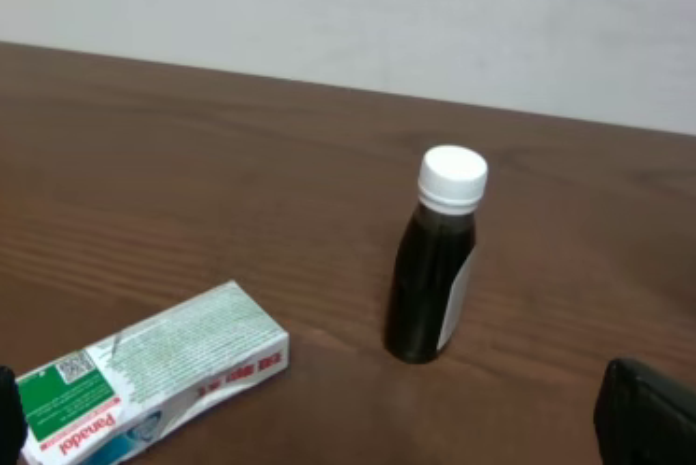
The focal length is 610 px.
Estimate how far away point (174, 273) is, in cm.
37.1
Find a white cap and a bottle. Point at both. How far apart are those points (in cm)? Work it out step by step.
White cap: pixel (454, 165), depth ≈ 27.2 cm
Bottle: pixel (433, 258), depth ≈ 28.6 cm
Offset in the image plane ≈ 4.4 cm
Depth offset = 28.6 - 27.2 = 1.4 cm
Straight-line distance = √(offset in the image plane² + depth offset²) = √(4.4² + 1.4²) = 4.6 cm
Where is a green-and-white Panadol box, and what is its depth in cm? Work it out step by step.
Location: (114, 394)
Opposite edges: (119, 334), (175, 429)
Apparent span = √((175 - 119)² + (429 - 334)²) = 110 px
Actual span ≈ 5.0 cm
Distance = focal length × actual span / apparent span = 610 × 5.0 / 110 = 27.7 cm
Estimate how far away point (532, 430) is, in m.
0.29
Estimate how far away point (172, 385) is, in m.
0.26
